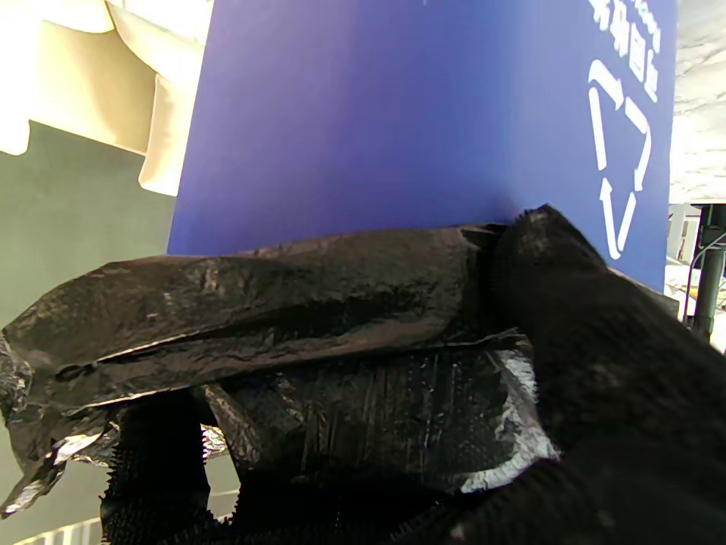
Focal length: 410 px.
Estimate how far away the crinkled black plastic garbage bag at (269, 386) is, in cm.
9.0
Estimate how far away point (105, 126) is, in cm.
49.0
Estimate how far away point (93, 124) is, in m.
0.480
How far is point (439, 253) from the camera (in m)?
0.087
